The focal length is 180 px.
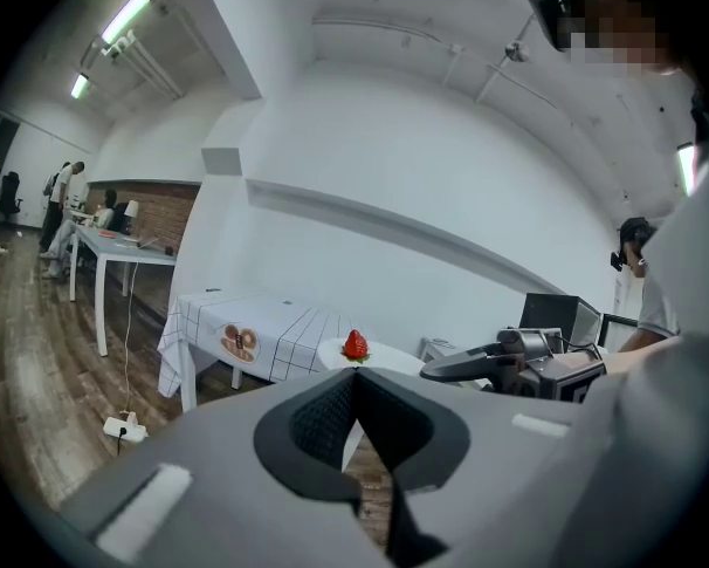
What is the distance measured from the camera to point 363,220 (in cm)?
120.8

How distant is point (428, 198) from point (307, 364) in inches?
45.91

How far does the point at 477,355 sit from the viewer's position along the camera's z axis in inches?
6.49

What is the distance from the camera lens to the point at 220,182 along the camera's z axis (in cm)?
101.0

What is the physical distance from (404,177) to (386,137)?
35.1 cm

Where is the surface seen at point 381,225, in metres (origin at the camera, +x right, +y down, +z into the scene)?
(0.194, -0.417, 1.210)

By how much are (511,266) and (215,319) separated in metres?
1.858

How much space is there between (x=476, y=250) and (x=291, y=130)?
164.6 cm

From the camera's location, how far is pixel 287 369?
0.498 metres

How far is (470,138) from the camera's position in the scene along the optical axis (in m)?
1.031

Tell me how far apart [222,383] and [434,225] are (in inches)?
71.96

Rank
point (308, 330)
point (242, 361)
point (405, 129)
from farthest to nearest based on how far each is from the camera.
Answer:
point (405, 129), point (308, 330), point (242, 361)

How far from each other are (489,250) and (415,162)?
0.805 m

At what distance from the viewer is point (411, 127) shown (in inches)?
40.59

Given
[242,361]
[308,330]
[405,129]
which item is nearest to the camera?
[242,361]

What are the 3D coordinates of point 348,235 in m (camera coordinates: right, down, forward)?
(-0.046, -0.335, 1.205)

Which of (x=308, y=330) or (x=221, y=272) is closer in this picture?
(x=308, y=330)

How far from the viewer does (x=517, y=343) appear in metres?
0.158

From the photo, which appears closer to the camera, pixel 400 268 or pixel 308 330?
pixel 308 330

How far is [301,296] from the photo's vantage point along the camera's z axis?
1196 millimetres

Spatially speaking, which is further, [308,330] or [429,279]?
[429,279]

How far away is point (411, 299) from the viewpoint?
1.210 meters

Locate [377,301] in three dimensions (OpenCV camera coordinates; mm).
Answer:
(157, 122, 1206)
